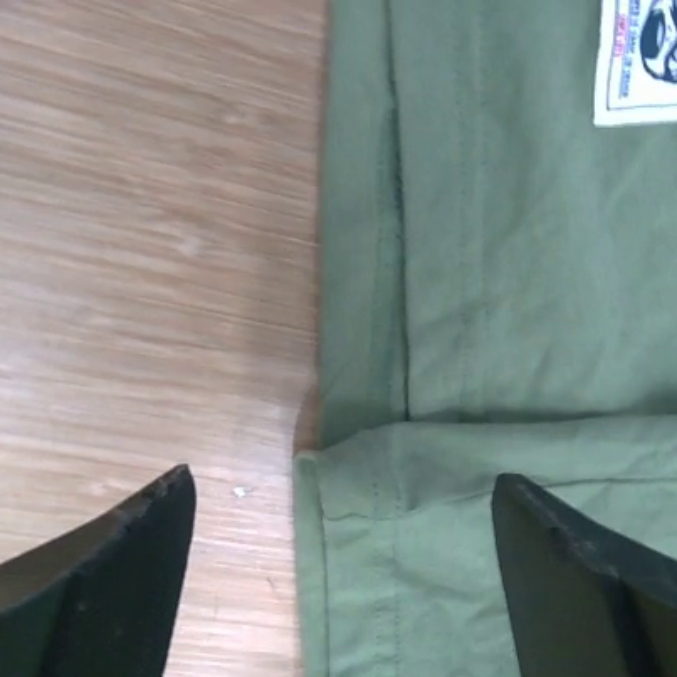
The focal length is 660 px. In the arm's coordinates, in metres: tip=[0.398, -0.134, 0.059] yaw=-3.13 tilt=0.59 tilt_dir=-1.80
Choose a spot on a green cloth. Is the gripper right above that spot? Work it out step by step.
Green cloth: at (642, 320)
Going straight down, the gripper lands at: (324, 424)
Error right in the image ≈ 0.095 m
Error up in the image ≈ 0.029 m
Image right, in the arm's axes = (cos(yaw), sin(yaw)) = (cos(-3.13), sin(-3.13)) = (-1.000, -0.012)
Image up, in the arm's axes = (-sin(yaw), cos(yaw)) = (0.012, -1.000)
Move = error right · image right + error up · image up = 0.095 · (-1.000, -0.012) + 0.029 · (0.012, -1.000) = (-0.095, -0.030) m
New position = tip + move = (0.398, -0.134) + (-0.095, -0.030) = (0.303, -0.164) m
Distance to move = √((-0.095)² + (-0.030)²) = 0.100 m
Lined up (within 0.02 m)? 0.100 ≥ 0.02, so no
